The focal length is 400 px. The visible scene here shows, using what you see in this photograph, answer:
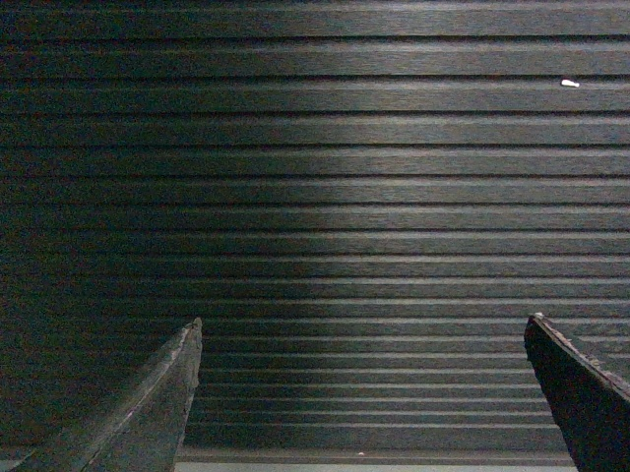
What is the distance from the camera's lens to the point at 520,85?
25.6cm

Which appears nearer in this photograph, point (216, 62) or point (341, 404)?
point (216, 62)

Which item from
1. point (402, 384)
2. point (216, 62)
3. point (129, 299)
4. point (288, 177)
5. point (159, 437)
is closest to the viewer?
point (159, 437)

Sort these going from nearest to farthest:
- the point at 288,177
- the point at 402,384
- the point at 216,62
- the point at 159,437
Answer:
1. the point at 159,437
2. the point at 216,62
3. the point at 288,177
4. the point at 402,384

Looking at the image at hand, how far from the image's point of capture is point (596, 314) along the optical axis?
0.346 metres

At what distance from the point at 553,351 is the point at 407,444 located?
0.426 metres

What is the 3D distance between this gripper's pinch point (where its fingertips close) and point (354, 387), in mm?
320

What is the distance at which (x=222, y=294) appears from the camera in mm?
339

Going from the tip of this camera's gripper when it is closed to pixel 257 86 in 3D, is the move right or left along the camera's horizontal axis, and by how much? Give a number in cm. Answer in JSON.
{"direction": "left", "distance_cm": 5.2}

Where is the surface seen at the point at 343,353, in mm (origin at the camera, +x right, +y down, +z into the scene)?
(18, 102, 375)

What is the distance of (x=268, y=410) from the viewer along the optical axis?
42.1 centimetres

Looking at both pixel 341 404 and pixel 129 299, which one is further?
pixel 341 404

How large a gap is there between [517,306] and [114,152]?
341 millimetres

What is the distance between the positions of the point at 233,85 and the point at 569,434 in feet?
0.817

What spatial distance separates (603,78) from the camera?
0.836 ft

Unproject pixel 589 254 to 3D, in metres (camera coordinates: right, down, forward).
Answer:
(0.213, 0.008, 0.320)

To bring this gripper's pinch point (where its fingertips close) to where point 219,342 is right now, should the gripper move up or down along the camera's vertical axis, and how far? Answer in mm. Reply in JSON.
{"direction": "down", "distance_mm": 68}

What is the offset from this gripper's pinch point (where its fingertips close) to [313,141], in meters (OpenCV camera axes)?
(-0.016, -0.093, 0.171)

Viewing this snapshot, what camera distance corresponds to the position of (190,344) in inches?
3.65

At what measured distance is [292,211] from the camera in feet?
0.982

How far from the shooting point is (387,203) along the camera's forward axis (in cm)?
29.9

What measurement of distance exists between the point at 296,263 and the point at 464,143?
154 mm

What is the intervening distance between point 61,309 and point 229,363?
0.506 feet

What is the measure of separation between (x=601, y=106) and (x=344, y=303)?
0.233 m

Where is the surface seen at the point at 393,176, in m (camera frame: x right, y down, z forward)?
(0.050, -0.049, 0.288)

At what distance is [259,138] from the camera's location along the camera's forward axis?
272mm

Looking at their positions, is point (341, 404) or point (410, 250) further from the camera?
point (341, 404)
